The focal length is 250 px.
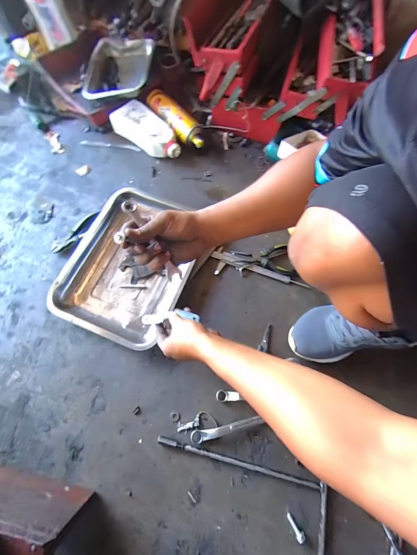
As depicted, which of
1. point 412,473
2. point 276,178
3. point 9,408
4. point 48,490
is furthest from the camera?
point 9,408

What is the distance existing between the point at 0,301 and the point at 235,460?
1.976 ft

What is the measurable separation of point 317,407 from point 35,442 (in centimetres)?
51.9

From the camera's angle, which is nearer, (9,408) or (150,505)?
(150,505)

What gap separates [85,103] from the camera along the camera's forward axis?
721 mm

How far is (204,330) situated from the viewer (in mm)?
390

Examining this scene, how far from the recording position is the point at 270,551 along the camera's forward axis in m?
0.416

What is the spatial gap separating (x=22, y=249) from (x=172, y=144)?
1.545 feet

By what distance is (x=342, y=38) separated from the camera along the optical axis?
1.904ft

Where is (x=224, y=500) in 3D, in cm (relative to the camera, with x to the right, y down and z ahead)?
(2.8, 39.3, 43.9)

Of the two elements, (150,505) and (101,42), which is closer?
(150,505)

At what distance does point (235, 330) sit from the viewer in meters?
0.546

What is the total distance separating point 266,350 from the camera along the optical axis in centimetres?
52.1

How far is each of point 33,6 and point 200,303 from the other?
3.398ft

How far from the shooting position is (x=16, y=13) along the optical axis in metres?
0.765

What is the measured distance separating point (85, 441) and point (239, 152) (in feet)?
2.591

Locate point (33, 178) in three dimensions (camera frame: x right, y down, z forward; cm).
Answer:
(-48.5, -27.4, 66.2)

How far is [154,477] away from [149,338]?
0.803 feet

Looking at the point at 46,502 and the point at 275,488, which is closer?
the point at 46,502

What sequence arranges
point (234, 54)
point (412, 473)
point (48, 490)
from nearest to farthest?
point (412, 473) < point (48, 490) < point (234, 54)

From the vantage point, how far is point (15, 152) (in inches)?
27.38

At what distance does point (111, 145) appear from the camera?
0.712 meters

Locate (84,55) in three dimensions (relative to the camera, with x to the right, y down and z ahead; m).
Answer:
(-0.439, -0.782, 0.842)
